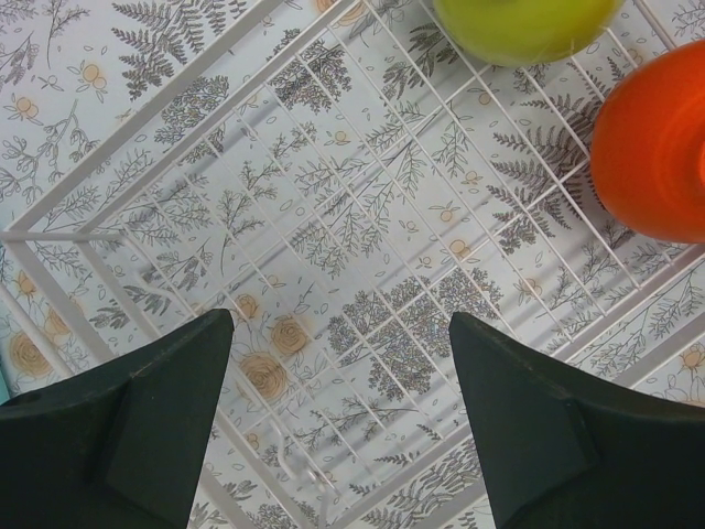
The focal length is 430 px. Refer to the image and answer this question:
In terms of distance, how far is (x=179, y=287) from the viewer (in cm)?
32.9

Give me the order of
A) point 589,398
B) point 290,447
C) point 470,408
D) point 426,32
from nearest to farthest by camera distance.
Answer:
point 589,398 < point 470,408 < point 426,32 < point 290,447

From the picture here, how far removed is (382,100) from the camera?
1.026 ft

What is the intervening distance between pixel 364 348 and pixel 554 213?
17.2 centimetres

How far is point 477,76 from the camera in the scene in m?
0.300

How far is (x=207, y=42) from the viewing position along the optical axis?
31.4cm

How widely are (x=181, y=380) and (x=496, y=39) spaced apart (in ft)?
0.752

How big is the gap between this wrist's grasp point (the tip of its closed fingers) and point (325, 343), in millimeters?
183

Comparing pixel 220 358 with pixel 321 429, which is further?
pixel 321 429

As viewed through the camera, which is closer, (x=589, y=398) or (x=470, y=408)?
(x=589, y=398)

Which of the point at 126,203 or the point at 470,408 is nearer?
the point at 470,408

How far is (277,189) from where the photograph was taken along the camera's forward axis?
0.320 m

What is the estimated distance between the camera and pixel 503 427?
102 millimetres

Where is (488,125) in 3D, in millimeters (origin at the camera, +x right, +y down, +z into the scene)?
(105, -104, 311)

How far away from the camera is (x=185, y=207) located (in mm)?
324

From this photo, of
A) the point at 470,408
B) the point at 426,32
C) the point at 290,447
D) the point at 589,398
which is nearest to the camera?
the point at 589,398

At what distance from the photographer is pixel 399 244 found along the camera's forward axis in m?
0.320

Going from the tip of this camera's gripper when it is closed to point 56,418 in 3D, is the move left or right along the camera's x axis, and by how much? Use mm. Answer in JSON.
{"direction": "left", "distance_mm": 39}

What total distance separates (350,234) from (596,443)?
26.3cm

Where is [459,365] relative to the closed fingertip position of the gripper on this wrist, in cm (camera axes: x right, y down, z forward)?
(3.9, 1.3, -1.1)

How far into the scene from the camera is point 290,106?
315 mm

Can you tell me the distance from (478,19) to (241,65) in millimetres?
172

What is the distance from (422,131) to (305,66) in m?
0.097

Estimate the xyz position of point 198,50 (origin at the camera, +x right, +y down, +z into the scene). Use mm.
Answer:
(-106, -160, 314)

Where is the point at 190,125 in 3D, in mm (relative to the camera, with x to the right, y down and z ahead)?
(-114, -106, 319)

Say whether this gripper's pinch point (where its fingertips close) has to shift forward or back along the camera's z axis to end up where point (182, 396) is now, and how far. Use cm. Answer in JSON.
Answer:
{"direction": "back", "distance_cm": 4.3}

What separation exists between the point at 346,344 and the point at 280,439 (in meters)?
0.091
